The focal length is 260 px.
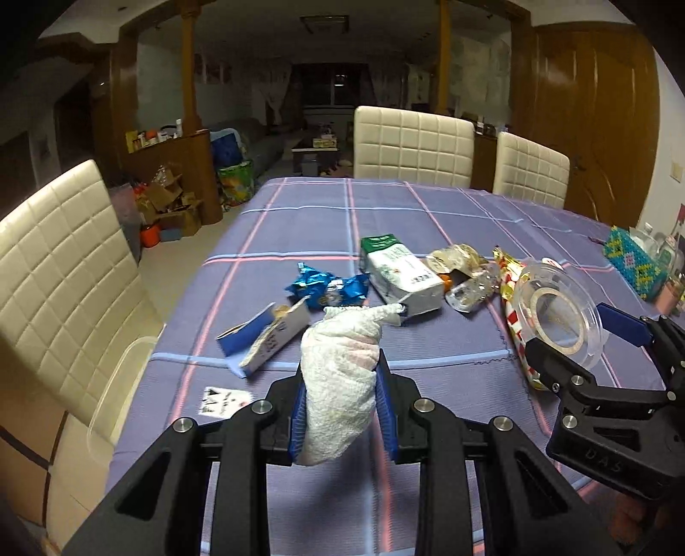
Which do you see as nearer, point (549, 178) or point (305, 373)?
point (305, 373)

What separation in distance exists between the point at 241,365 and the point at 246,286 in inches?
5.00

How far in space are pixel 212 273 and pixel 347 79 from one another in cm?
623.9

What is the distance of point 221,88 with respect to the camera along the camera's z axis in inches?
122.89

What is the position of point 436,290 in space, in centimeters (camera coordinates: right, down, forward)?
(9.1, 0.0, 24.4)

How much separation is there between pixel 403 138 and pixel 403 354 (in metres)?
0.71

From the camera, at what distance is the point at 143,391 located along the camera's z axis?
0.576 feet

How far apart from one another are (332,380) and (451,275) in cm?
24.9

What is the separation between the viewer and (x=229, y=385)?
193 millimetres

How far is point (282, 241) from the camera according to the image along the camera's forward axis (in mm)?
373

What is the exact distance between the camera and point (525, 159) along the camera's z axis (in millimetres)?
689

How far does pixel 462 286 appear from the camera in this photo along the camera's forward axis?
0.888 feet

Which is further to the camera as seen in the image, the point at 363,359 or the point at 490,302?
the point at 490,302

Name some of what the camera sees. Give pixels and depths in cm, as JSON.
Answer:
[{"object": "table", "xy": [450, 223], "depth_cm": 44.7}, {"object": "crumpled white tissue wad", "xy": [343, 377], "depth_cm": 9.5}]

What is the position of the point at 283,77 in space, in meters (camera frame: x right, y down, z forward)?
(-1.297, -4.639, 4.238)

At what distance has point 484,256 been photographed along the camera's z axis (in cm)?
36.2

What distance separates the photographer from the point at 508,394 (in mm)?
185

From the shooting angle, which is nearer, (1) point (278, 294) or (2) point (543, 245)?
(1) point (278, 294)
